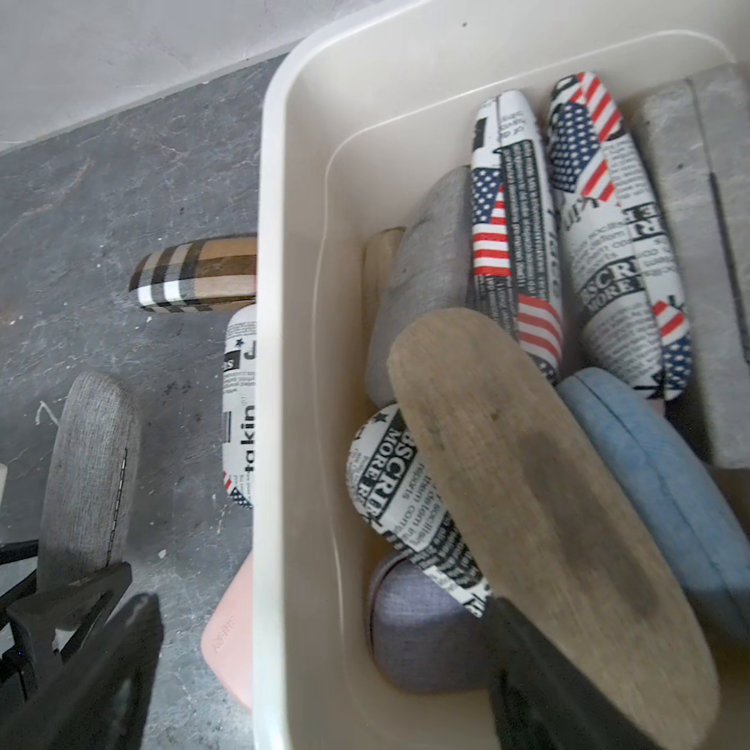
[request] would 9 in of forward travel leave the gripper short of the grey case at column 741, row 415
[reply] No.
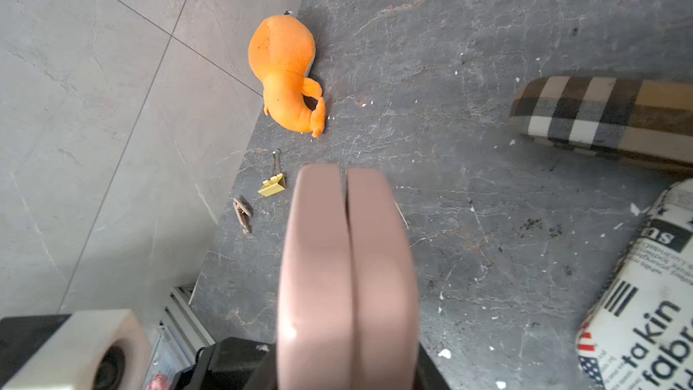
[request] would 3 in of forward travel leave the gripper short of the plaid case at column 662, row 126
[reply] Yes.
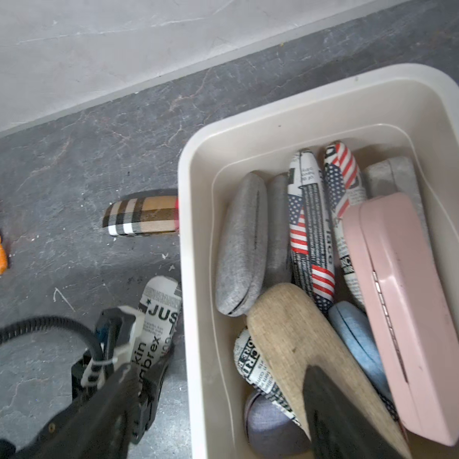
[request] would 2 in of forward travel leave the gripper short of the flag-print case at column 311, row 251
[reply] Yes.
